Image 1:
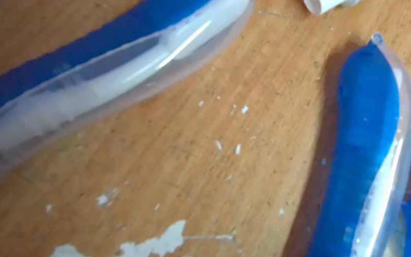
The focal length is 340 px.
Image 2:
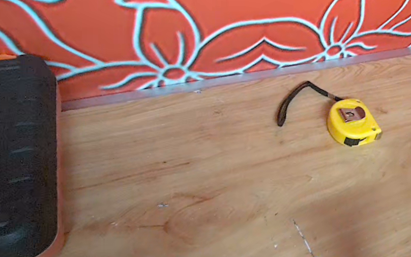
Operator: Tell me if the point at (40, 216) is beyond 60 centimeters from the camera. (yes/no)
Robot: No.
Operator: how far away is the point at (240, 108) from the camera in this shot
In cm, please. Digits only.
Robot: 42.3
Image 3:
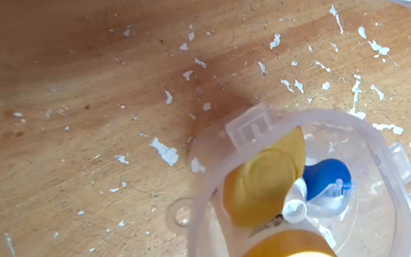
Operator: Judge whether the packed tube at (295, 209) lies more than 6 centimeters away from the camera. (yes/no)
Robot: Yes.
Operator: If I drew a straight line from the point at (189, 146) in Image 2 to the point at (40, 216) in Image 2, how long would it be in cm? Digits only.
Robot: 14.1
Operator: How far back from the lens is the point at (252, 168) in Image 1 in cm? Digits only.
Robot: 10.9
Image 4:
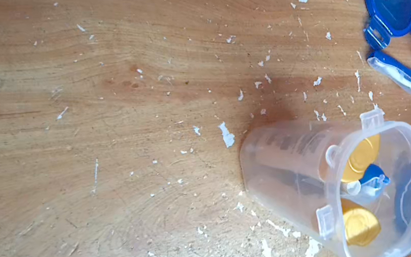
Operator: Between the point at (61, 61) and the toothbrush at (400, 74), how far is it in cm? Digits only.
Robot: 30.6
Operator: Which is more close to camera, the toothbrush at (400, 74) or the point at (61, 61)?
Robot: point at (61, 61)
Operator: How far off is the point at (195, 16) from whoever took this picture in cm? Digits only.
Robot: 27.7
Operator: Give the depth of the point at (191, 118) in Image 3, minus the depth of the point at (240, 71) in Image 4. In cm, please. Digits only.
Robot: -5.1
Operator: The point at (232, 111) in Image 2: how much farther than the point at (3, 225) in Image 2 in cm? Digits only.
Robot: 12.5
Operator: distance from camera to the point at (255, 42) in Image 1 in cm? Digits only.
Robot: 11.9
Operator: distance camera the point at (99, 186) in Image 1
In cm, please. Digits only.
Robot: 10.9
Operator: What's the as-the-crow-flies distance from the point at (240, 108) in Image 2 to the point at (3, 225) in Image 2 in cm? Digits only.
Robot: 23.2
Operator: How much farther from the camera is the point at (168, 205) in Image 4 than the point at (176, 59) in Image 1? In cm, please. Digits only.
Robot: 17.4
